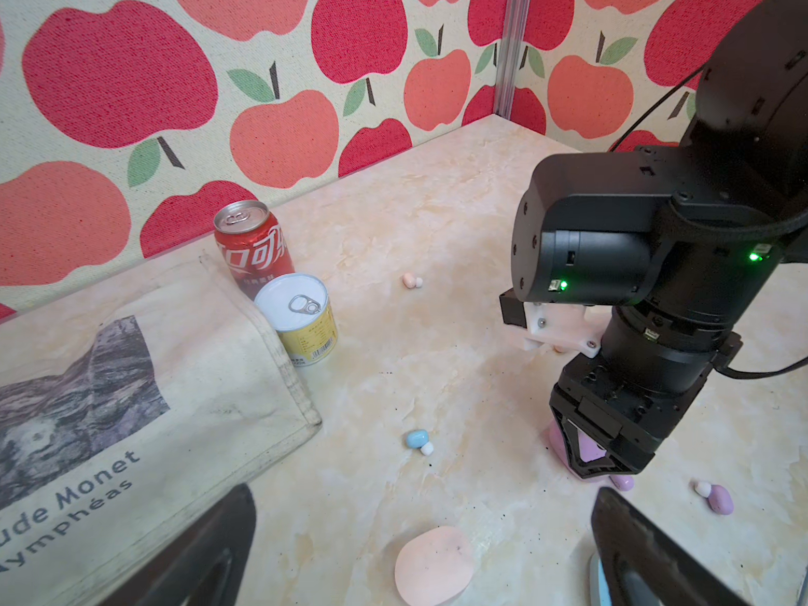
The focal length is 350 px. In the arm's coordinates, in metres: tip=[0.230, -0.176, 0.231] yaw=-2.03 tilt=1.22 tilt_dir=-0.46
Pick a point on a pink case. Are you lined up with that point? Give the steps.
Pink case: pixel (432, 565)
Spot straight below the gripper: (421, 592)
Offset right in the picture ≈ 0.008 m
Offset up in the picture ≈ 0.014 m
Picture right, in the arm's axes = (cos(yaw), sin(yaw)) = (cos(-2.03), sin(-2.03)) = (-0.443, -0.896)
Picture up, in the arm's axes = (-sin(yaw), cos(yaw)) = (0.896, -0.443)
Move = offset right × picture right + offset up × picture up = 0.008 × (-0.443, -0.896) + 0.014 × (0.896, -0.443) = (0.009, -0.013) m
New position = tip + move = (0.230, -0.176) + (0.009, -0.013) = (0.239, -0.189) m
Distance to move = √(0.009² + (-0.013)²) = 0.016 m
Lined up (within 0.02 m)? 0.016 < 0.02, so yes
